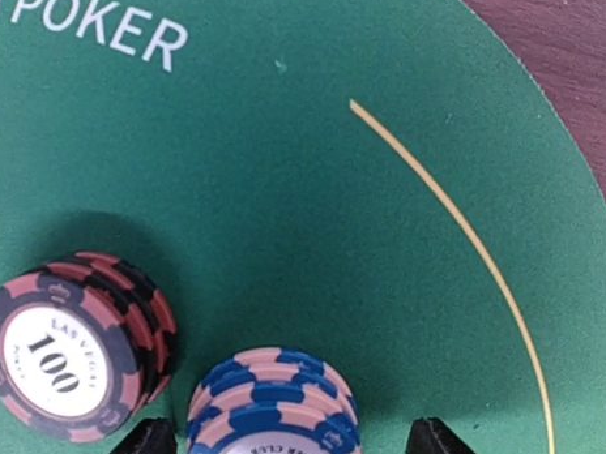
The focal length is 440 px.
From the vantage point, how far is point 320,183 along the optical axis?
94mm

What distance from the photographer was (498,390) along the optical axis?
0.105m

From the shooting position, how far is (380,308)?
9.9 cm

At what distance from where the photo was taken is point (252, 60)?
0.090m

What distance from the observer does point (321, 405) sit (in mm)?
89

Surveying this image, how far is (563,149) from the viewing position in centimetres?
9.8

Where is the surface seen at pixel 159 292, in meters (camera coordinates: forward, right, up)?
(0.094, -0.031, -0.015)

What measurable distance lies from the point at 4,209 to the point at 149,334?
4.7 centimetres

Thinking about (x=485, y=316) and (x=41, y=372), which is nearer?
(x=41, y=372)

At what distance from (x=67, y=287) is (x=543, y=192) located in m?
0.110

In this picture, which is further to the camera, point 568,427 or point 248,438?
point 568,427

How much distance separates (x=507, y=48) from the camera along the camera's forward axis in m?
0.094

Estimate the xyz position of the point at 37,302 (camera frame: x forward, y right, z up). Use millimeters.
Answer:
(79, -54, -16)

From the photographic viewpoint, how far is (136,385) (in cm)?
8.2

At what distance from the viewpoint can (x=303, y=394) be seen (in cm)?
8.9

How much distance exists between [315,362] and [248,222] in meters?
0.034

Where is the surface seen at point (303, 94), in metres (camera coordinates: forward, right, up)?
(0.092, 0.000, 0.028)

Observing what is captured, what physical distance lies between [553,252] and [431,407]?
0.050 metres

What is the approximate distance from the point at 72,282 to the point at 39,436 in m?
0.055
